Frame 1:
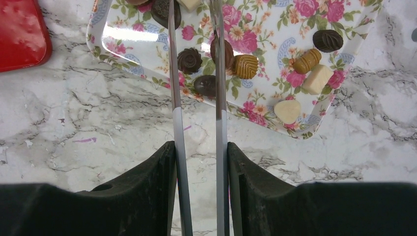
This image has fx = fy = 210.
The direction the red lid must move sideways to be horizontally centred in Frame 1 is right.
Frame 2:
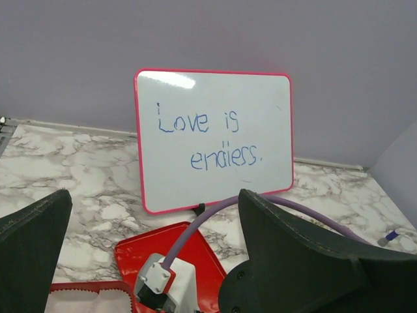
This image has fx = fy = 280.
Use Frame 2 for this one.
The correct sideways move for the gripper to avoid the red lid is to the right.
